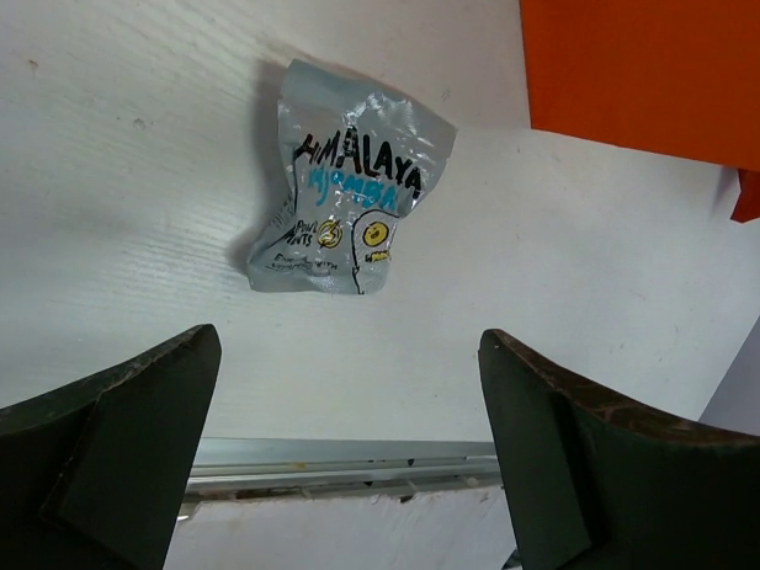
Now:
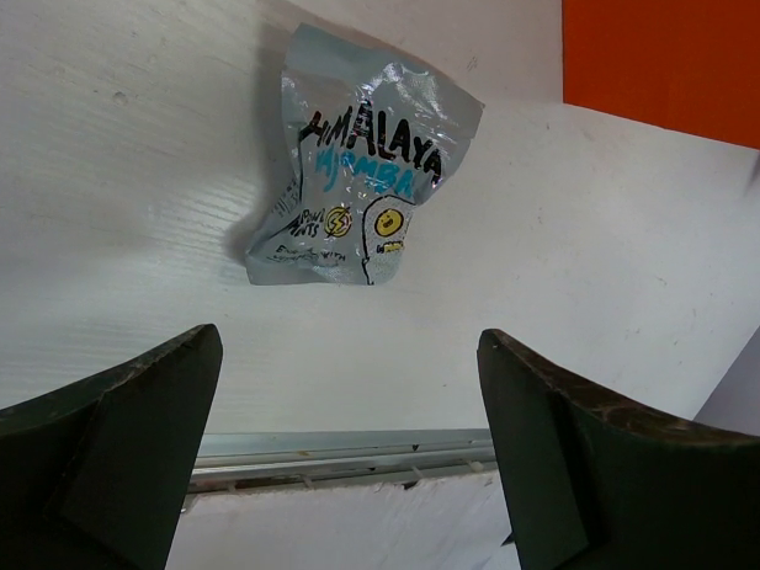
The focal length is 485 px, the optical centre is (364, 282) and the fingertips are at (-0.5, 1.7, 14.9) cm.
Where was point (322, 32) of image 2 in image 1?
[312, 67]
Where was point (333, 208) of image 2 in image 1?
[324, 221]
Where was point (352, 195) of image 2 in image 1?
[342, 209]
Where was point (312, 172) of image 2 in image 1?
[305, 187]
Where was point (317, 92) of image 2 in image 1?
[308, 118]
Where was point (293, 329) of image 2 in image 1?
[290, 336]
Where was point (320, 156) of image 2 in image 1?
[313, 174]
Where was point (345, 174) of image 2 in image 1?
[335, 190]
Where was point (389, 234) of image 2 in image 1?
[376, 244]
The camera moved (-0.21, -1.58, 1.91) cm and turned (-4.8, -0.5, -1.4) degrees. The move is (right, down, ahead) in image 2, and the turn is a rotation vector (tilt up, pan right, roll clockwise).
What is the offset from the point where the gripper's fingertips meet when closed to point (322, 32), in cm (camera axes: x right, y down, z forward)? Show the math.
Match in image 1: (312, 67)
Lens distortion: small
Without the rotation = (312, 67) rotated by (4.8, 0.5, 1.4) degrees = (320, 15)
Shift in y = 15 - 32 = -17 px
Pixels from centre = 15 - 282 = -267 px
Depth = (focal length × move down - pixels from centre × move ahead) / shift = (485 × (-1.58) - (-267) × 1.91) / (-17) = (-766.3 - (-509.97)) / (-17) = -256.33 / (-17) = 15.1 cm
Right of the camera = (x - centre x) × depth / focal length = (322 - 364) × 15.1 / 485 = -1.3 cm
Down from the camera = (y - centre y) × depth / focal length = (32 - 282) × 15.1 / 485 = -7.8 cm
From the fingertips = (right, down, depth) - fingertips = (-1.3, -7.8, 15.1) - (-0.5, 1.7, 14.9) = (-0.8, -9.5, 0.2) cm
Between the fingers? no
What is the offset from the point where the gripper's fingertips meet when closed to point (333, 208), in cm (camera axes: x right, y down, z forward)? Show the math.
Match in image 1: (324, 221)
Lens distortion: small
Without the rotation = (324, 221) rotated by (4.8, 0.5, 1.4) degrees = (330, 178)
Shift in y = 178 - 208 = -30 px
Pixels from centre = 178 - 282 = -104 px
Depth = (focal length × move down - pixels from centre × move ahead) / shift = (485 × (-1.58) - (-104) × 1.91) / (-30) = (-766.3 - (-198.64)) / (-30) = -567.66 / (-30) = 18.9 cm
Right of the camera = (x - centre x) × depth / focal length = (333 - 364) × 18.9 / 485 = -1.2 cm
Down from the camera = (y - centre y) × depth / focal length = (208 - 282) × 18.9 / 485 = -2.9 cm
From the fingertips = (right, down, depth) - fingertips = (-1.2, -2.9, 18.9) - (-0.5, 1.7, 14.9) = (-0.7, -4.6, 4.0) cm
Between the fingers? no
